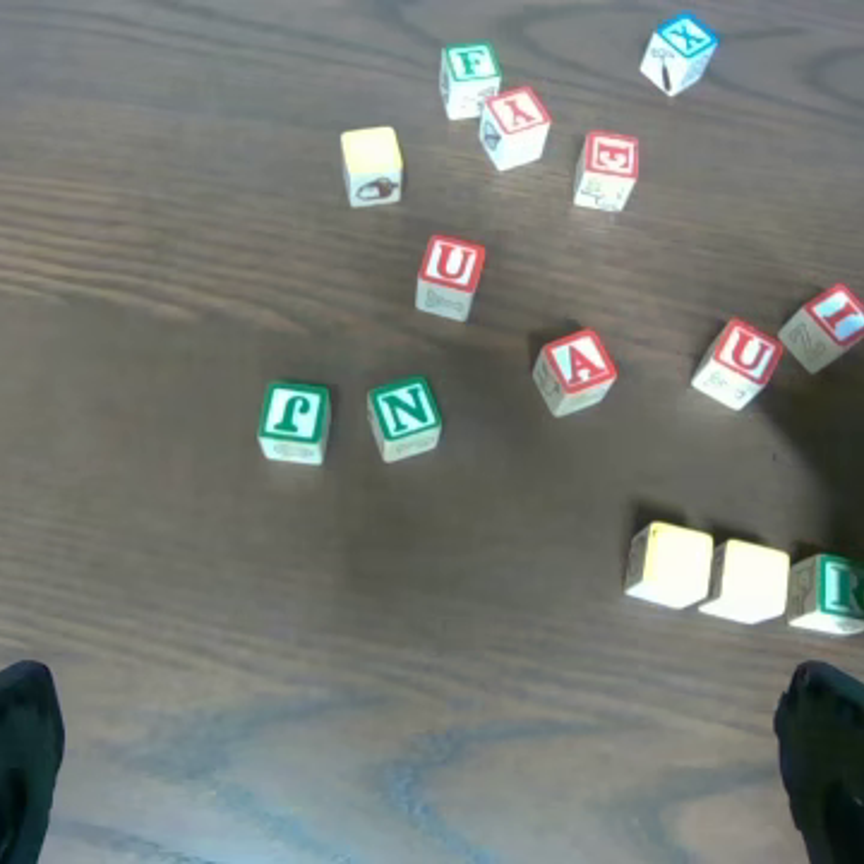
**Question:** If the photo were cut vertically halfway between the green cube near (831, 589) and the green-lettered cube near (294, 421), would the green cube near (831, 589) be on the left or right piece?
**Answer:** right

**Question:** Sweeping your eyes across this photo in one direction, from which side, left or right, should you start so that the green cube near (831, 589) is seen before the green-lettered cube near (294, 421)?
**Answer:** right

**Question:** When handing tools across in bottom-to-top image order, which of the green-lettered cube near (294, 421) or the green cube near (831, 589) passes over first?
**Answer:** the green cube

